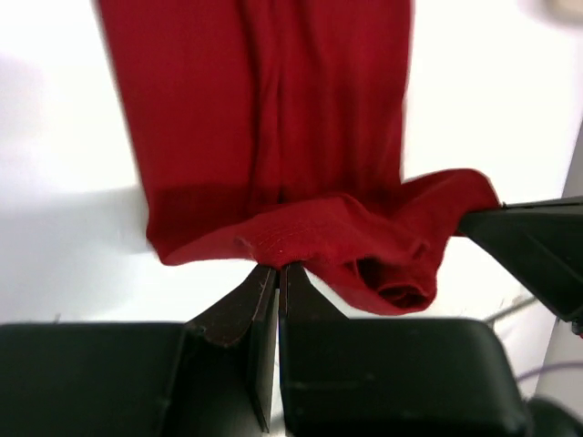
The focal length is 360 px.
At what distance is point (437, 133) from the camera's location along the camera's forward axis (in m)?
0.341

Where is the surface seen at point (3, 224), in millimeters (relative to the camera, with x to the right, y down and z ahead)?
(-155, 0, 188)

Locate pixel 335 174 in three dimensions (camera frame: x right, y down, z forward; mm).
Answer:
(32, -38, 277)

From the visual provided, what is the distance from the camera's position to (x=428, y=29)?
0.298 metres

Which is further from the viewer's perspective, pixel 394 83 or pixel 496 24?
pixel 496 24

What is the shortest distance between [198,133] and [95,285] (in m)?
0.115

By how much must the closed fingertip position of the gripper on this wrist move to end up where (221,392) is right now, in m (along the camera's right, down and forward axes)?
(-0.005, 0.009, -0.096)

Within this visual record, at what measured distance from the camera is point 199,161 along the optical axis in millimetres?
229

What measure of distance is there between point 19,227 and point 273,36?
18.7 centimetres

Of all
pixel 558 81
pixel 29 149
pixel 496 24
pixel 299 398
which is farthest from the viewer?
pixel 558 81

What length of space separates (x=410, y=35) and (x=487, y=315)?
398 millimetres

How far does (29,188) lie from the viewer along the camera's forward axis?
189 mm

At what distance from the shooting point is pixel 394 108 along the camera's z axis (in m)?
0.294

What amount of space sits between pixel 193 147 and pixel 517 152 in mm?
390

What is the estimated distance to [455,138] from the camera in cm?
35.6

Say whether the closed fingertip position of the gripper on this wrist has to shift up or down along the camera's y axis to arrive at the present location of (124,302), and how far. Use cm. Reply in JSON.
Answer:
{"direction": "down", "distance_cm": 3.6}

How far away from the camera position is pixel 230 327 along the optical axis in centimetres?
7.5

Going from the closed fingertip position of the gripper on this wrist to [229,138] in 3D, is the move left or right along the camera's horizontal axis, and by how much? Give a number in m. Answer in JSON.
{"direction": "left", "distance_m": 0.037}

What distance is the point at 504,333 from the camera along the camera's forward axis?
54.0 centimetres

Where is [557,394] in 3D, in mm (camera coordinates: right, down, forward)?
(488, 316, 650)

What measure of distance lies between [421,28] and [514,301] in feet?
1.412

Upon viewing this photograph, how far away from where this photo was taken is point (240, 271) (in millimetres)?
272

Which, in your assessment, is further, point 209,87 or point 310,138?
point 310,138

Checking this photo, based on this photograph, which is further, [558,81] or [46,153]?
[558,81]

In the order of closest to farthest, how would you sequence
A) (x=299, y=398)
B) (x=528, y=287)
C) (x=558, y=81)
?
(x=299, y=398) < (x=528, y=287) < (x=558, y=81)

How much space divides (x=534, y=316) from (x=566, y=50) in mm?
402

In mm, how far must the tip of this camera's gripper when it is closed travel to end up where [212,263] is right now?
121
